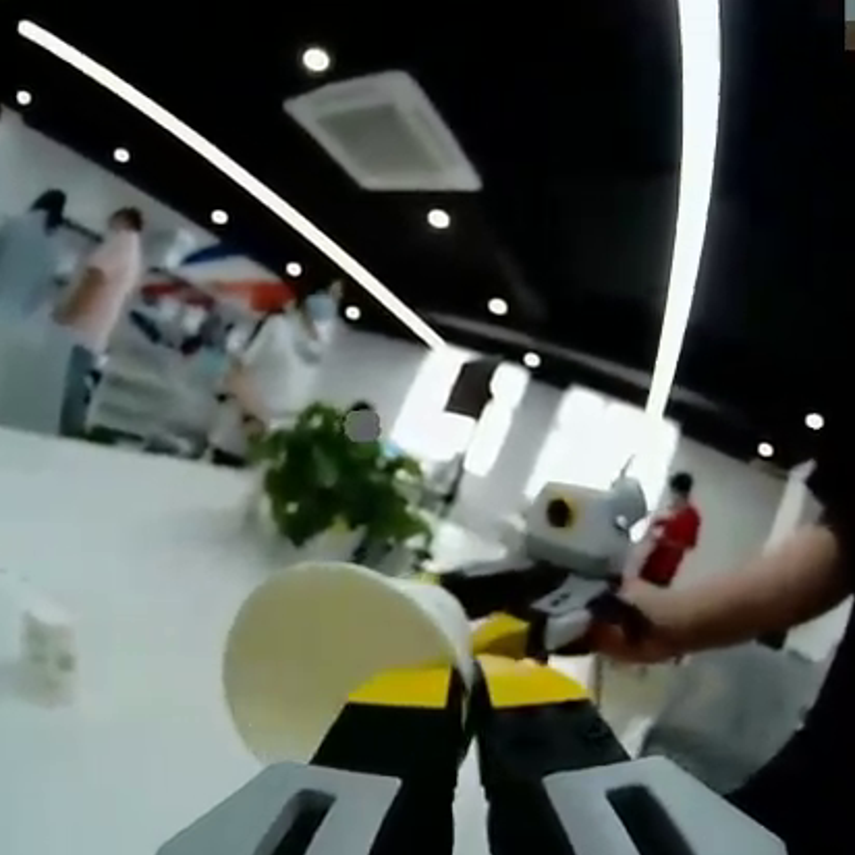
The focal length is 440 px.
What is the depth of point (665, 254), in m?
2.67
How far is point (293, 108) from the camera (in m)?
1.65
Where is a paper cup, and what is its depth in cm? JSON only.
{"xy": [328, 625], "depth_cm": 10.8}
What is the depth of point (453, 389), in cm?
257.3
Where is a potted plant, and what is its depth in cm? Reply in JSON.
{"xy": [328, 482], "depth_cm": 72.5}
